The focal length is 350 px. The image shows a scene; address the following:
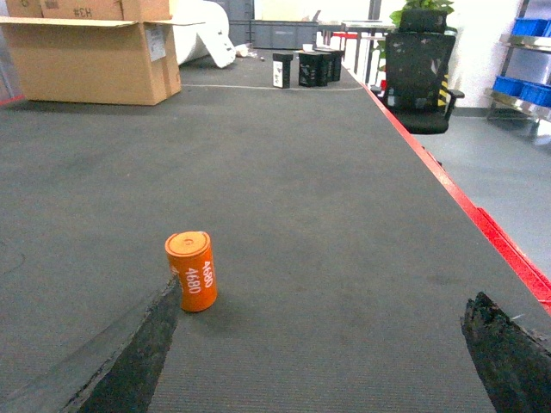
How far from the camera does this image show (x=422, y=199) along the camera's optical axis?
61.9 cm

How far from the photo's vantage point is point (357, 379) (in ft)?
1.020

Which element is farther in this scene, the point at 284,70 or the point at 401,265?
the point at 284,70

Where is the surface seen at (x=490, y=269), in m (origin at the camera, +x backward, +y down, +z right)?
(-0.449, 0.071, 0.271)

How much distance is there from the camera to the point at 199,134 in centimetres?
89.7

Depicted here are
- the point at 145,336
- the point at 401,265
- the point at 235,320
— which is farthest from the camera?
the point at 401,265

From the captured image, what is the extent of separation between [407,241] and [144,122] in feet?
2.643

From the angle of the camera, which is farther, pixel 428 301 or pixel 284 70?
pixel 284 70

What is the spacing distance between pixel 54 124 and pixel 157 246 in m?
0.719

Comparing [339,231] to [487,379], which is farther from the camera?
[339,231]

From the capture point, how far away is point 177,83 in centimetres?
130.2

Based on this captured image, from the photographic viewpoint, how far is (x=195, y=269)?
0.342 meters

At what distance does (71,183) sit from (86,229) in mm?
186

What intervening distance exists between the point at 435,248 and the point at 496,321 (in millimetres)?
435

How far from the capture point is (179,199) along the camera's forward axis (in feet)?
1.951

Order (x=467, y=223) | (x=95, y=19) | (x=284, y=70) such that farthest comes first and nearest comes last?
(x=284, y=70)
(x=95, y=19)
(x=467, y=223)

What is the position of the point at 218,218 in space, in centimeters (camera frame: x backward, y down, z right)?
(-54.5, 0.5, -10.1)

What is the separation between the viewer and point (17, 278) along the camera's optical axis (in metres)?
0.415

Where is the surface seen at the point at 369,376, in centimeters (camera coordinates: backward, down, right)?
(-31.4, 14.7, 8.0)

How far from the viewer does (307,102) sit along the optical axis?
1.214 m

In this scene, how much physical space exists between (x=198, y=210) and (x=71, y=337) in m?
0.266

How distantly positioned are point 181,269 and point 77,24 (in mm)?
950

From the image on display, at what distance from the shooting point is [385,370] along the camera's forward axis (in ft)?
1.048
